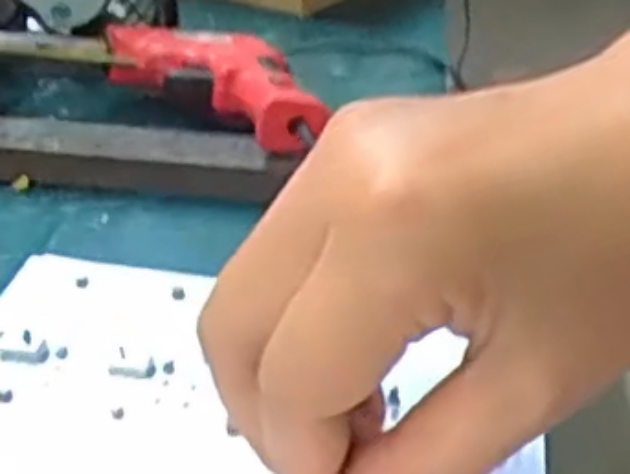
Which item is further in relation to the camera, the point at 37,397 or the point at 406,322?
the point at 37,397

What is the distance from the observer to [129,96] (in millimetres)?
568

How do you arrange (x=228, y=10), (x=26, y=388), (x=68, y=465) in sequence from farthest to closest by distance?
(x=228, y=10) > (x=26, y=388) > (x=68, y=465)

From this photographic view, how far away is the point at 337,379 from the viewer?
0.20 m

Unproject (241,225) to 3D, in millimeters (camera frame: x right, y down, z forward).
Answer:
(-31, -5, 443)

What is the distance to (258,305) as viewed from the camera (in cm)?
21.4

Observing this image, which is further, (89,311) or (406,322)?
(89,311)

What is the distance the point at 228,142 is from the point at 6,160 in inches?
3.95

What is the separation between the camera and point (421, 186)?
0.19m

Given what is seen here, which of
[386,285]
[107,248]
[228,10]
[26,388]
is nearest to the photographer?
[386,285]

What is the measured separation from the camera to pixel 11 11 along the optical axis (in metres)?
0.58

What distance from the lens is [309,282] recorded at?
0.20 m

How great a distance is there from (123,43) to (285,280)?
0.34 metres

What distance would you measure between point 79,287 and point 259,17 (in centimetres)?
34.9

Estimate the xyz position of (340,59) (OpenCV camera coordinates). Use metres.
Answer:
(0.014, -0.100, 0.598)

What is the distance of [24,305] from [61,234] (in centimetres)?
12.3

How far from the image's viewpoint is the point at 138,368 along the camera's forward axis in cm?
29.4

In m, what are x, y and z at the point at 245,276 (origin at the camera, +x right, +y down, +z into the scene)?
(-0.014, 0.008, 0.218)

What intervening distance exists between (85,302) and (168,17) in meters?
0.33

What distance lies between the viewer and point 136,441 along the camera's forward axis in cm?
26.9

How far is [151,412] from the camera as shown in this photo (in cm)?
28.1

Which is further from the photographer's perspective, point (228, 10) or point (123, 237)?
point (228, 10)
